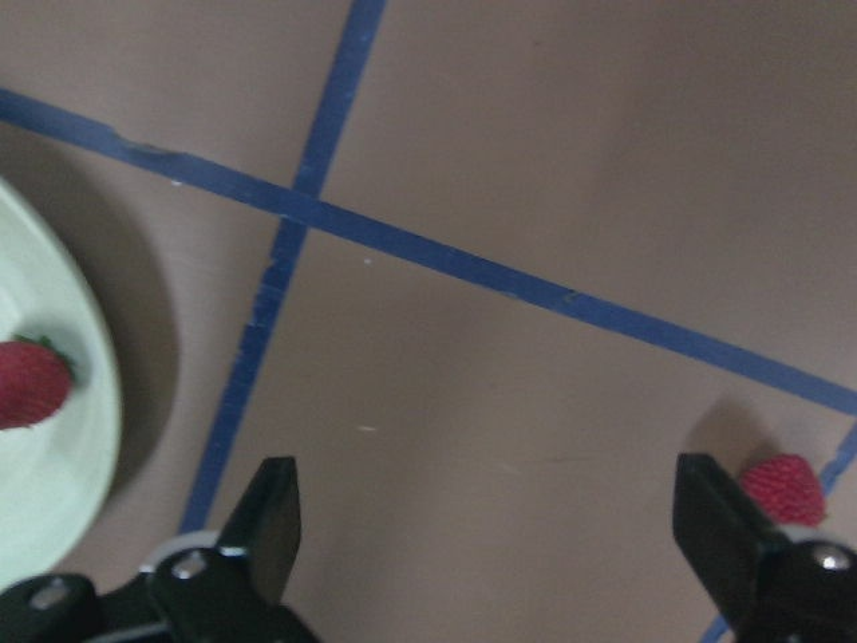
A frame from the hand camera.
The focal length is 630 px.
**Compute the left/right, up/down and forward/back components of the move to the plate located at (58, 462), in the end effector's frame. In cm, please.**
left by 15.1 cm; down by 2.7 cm; forward by 6.0 cm

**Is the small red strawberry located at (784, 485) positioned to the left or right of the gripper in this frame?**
right

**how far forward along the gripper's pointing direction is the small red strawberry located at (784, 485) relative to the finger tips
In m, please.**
0.069 m

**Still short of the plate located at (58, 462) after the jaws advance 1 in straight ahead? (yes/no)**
yes

